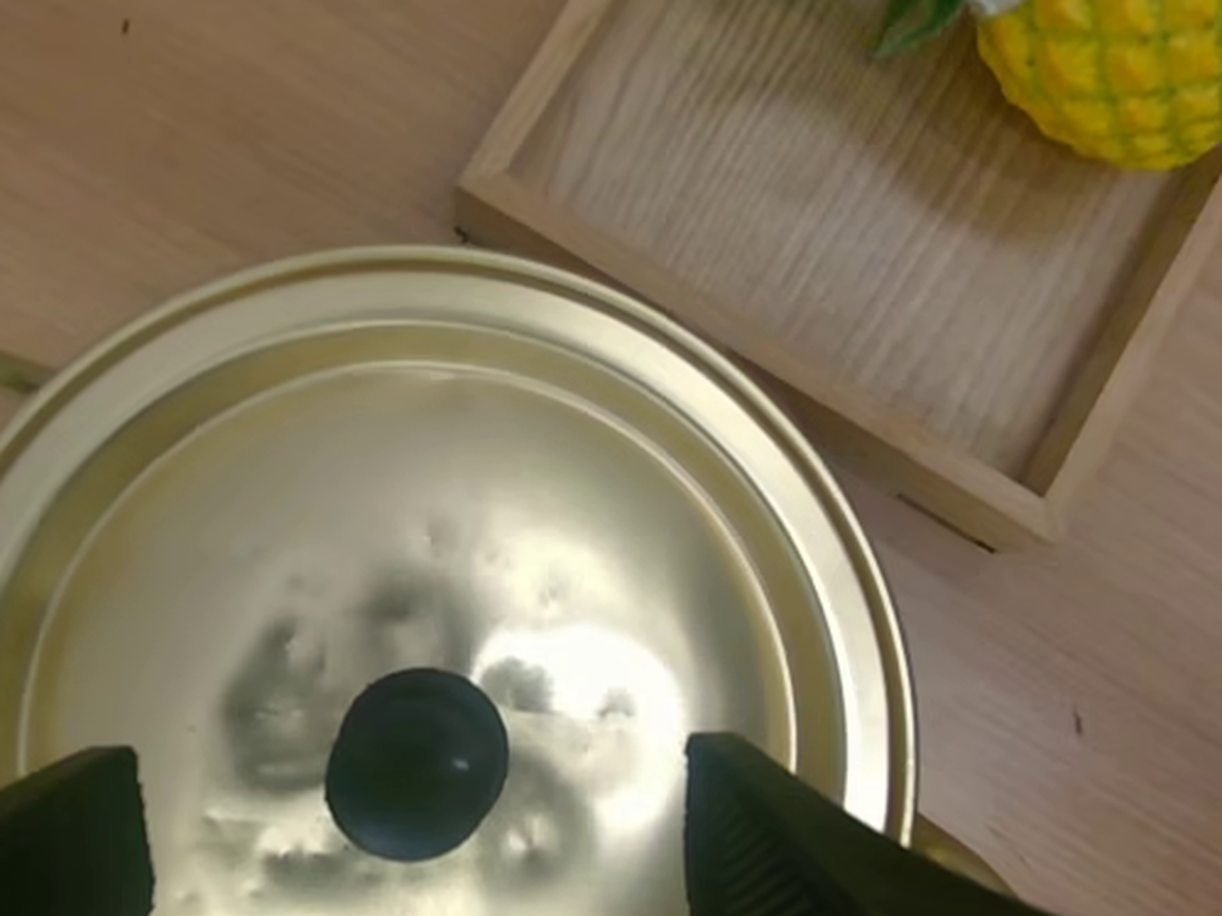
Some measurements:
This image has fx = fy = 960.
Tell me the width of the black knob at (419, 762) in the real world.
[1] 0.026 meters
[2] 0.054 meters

[1]

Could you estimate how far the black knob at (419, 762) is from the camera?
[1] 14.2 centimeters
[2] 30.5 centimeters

[1]

